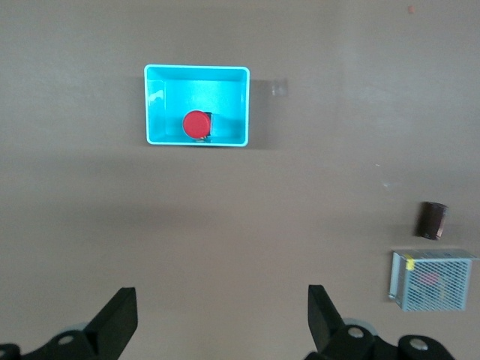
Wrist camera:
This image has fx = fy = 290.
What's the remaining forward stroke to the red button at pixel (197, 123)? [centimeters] 25.7
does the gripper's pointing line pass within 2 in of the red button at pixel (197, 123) no
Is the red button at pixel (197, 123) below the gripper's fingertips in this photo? no
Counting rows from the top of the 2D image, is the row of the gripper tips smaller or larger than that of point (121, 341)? smaller
